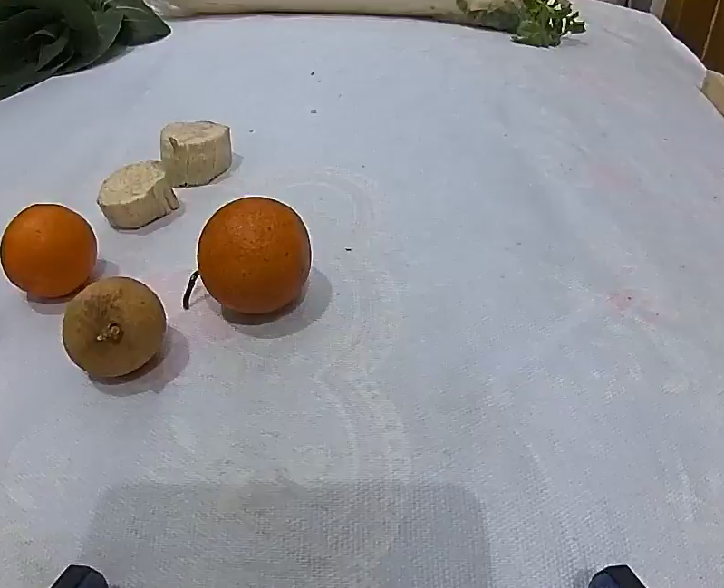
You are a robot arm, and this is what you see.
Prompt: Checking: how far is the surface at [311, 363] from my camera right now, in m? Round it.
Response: 0.15 m, roughly.

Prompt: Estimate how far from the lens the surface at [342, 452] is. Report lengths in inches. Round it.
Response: The depth is 5 in.

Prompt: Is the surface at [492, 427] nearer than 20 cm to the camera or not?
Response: yes

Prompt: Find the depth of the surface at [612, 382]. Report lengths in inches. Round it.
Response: Its depth is about 6 in.

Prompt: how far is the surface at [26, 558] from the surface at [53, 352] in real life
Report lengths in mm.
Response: It's about 65 mm.

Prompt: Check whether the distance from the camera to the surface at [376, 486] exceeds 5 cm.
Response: yes

